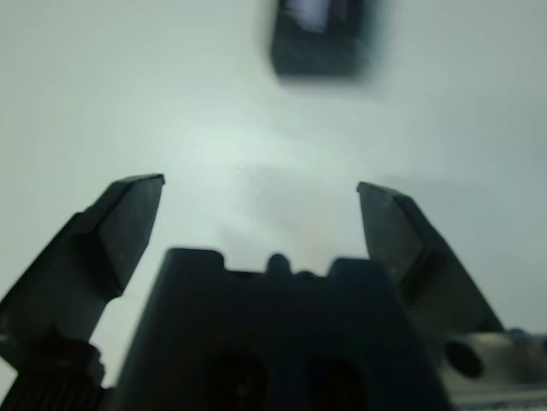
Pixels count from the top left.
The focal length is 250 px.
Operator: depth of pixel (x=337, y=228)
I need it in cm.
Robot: About 15.1 centimetres.
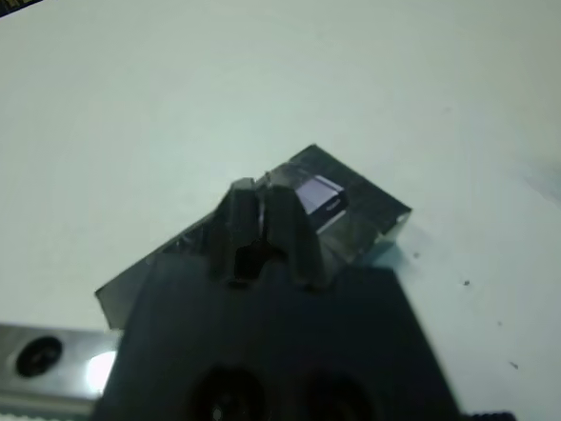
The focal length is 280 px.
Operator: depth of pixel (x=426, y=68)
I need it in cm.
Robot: About 19.8 centimetres.
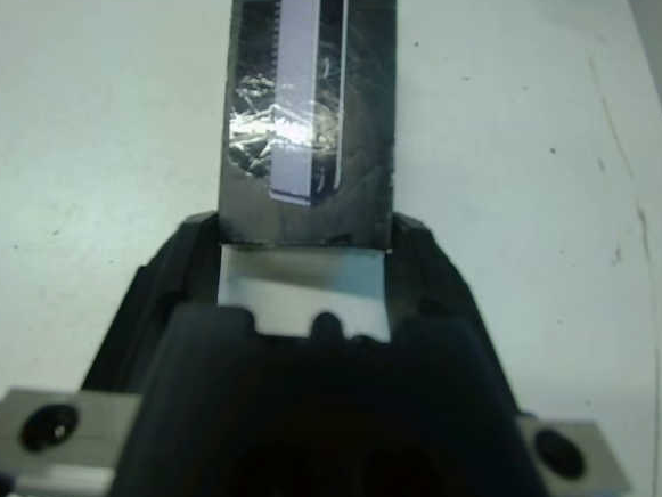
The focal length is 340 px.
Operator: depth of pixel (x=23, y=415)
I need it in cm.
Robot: About 4.5 centimetres.
